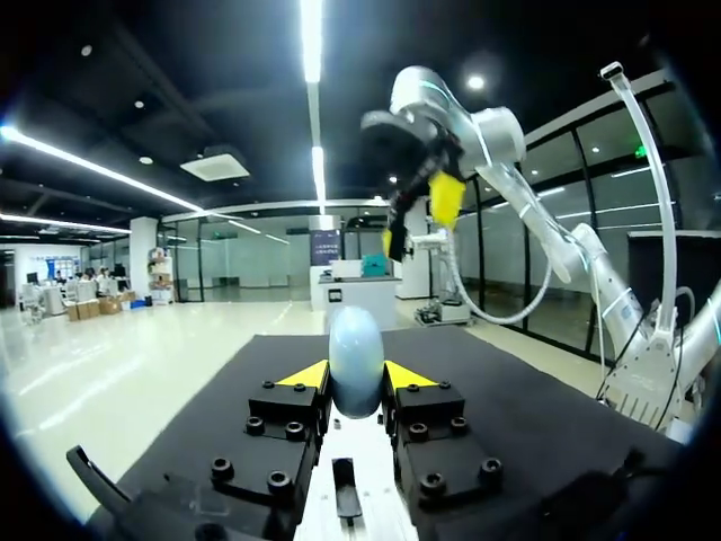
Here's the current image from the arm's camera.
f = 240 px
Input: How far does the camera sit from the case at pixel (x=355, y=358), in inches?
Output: It's 3.7 in away.
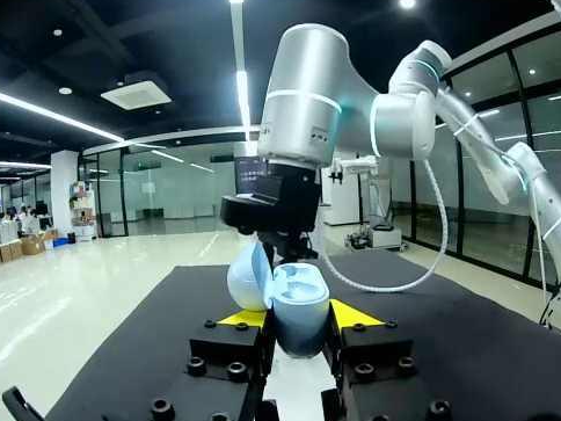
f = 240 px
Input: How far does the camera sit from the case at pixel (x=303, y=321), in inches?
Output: It's 3.8 in away.
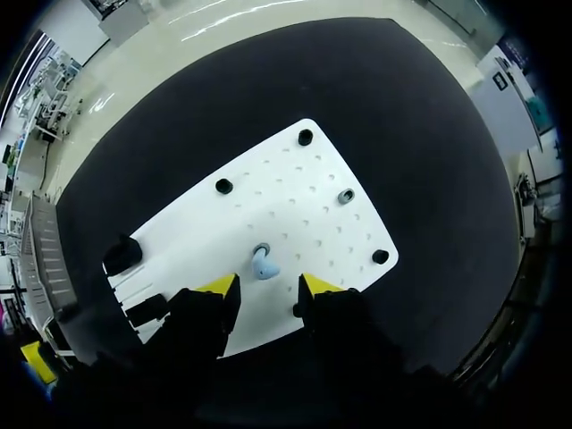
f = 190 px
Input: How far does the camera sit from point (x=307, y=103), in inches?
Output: It's 6.7 in away.
